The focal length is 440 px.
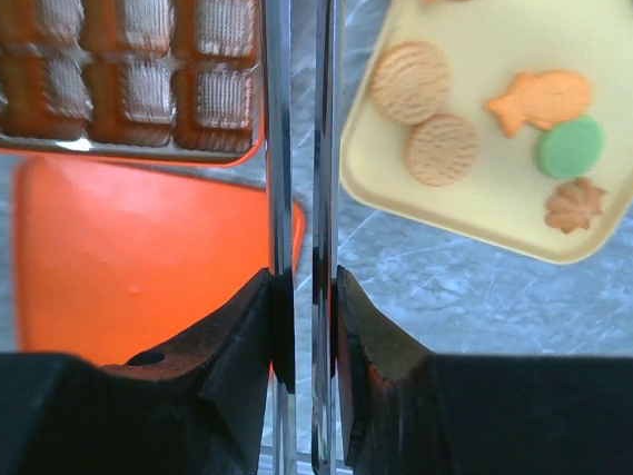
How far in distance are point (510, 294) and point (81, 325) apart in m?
0.34

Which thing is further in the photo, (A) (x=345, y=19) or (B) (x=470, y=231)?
(B) (x=470, y=231)

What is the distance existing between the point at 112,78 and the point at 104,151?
4.9 cm

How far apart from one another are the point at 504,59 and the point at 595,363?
0.28 m

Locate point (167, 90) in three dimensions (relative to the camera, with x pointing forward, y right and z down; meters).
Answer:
(0.253, -0.087, -0.086)

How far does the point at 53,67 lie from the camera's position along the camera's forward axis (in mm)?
237

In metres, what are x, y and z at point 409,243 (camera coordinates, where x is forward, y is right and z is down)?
(0.326, 0.070, 0.004)

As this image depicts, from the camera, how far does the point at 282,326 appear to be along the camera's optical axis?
12.3 cm

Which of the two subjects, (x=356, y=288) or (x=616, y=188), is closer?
(x=356, y=288)

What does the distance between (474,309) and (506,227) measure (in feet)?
0.25

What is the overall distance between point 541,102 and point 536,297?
16.7 cm

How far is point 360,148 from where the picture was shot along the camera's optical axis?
28.7cm

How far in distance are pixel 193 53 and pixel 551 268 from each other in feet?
1.01

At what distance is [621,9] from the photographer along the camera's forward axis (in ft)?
0.87

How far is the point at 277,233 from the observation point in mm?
119

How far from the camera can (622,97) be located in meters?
0.29

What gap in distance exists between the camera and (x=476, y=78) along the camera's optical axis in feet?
0.90

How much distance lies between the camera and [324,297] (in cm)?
12.8

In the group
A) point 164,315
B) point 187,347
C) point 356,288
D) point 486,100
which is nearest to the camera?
point 187,347

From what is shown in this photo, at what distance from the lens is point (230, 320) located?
98 millimetres

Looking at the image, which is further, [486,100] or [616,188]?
[616,188]

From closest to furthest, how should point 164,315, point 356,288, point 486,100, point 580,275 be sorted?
1. point 356,288
2. point 486,100
3. point 164,315
4. point 580,275

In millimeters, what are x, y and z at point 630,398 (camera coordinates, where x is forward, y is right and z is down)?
(32, 23, 12)
